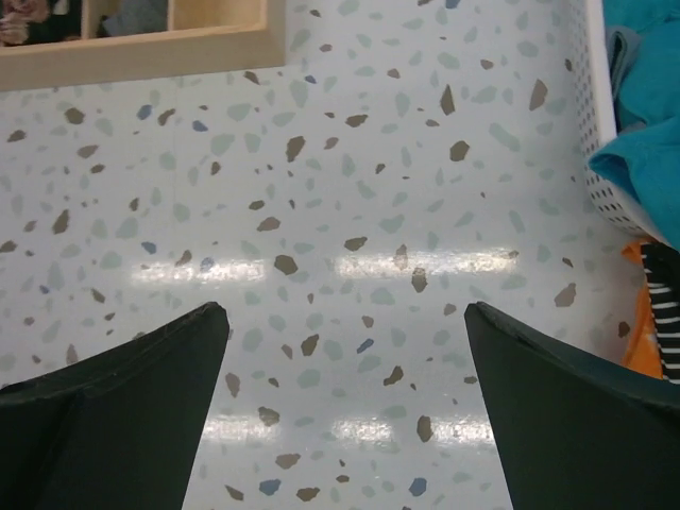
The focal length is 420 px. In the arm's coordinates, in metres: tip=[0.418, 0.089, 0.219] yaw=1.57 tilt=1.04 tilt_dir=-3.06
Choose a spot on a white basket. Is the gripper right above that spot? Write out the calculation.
White basket: at (591, 61)
Where the gripper would land: (380, 321)
Offset right in the image ≈ 0.139 m
Offset up in the image ≈ 0.159 m
Image right, in the arm's axes = (cos(yaw), sin(yaw)) = (cos(1.57), sin(1.57)) = (0.001, 1.000)
Image up, in the arm's axes = (-sin(yaw), cos(yaw)) = (-1.000, 0.001)
Move = offset right · image right + offset up · image up = 0.139 · (0.001, 1.000) + 0.159 · (-1.000, 0.001) = (-0.159, 0.139) m
New position = tip + move = (0.418, 0.089) + (-0.159, 0.139) = (0.259, 0.228) m
Distance to move = √((-0.159)² + 0.139²) = 0.211 m
Lined up (within 0.02 m)? 0.211 ≥ 0.02, so no
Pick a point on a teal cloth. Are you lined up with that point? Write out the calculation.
Teal cloth: at (641, 159)
Where the gripper would land: (380, 321)
Offset right in the image ≈ 0.151 m
Offset up in the image ≈ 0.085 m
Image right, in the arm's axes = (cos(yaw), sin(yaw)) = (cos(1.57), sin(1.57)) = (0.001, 1.000)
Image up, in the arm's axes = (-sin(yaw), cos(yaw)) = (-1.000, 0.001)
Move = offset right · image right + offset up · image up = 0.151 · (0.001, 1.000) + 0.085 · (-1.000, 0.001) = (-0.085, 0.151) m
New position = tip + move = (0.418, 0.089) + (-0.085, 0.151) = (0.333, 0.240) m
Distance to move = √((-0.085)² + 0.151²) = 0.173 m
Lined up (within 0.02 m)? 0.173 ≥ 0.02, so no
